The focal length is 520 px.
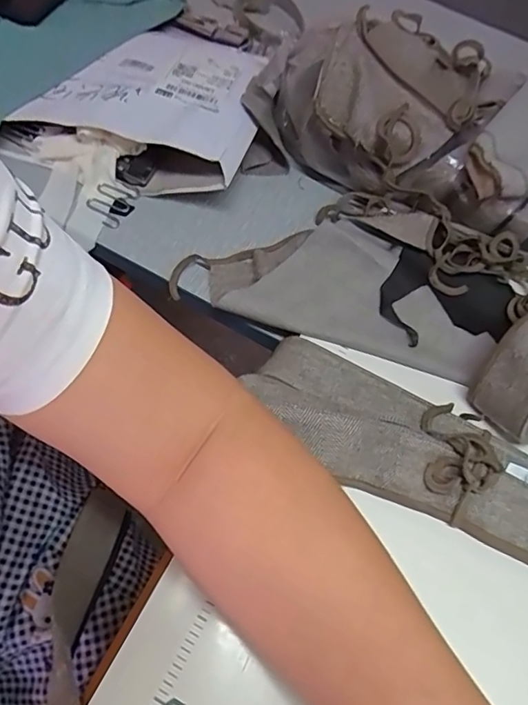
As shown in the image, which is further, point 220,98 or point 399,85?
point 220,98

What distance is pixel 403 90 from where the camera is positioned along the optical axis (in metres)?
0.466

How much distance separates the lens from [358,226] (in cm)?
48.8

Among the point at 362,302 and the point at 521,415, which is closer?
the point at 521,415

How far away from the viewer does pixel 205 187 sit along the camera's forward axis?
1.616 ft

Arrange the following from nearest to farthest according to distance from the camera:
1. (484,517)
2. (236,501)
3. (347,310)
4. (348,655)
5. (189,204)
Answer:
(348,655) < (236,501) < (484,517) < (347,310) < (189,204)

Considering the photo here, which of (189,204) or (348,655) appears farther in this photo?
(189,204)

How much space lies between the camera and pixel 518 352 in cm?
39.0

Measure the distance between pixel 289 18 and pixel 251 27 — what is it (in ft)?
0.221

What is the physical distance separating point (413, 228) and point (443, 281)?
5.7 centimetres

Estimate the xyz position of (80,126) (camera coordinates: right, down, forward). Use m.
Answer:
(-0.173, -0.213, 0.490)

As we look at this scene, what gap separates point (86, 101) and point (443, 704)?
550 millimetres

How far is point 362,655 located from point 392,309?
304 millimetres

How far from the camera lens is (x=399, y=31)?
1.697ft

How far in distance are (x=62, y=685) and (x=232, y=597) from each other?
167 millimetres

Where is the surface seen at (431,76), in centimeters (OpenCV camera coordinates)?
(17.0, -27.8, 52.5)

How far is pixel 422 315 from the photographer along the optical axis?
449 mm

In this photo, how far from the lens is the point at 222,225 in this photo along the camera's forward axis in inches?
19.92

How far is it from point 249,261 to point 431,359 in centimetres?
19.0

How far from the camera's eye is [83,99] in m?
0.513

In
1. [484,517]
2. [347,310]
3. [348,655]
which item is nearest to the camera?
[348,655]

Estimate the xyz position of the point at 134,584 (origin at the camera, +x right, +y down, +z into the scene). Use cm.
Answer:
(-12.4, 22.2, 49.7)

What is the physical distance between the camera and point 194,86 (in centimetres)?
53.7
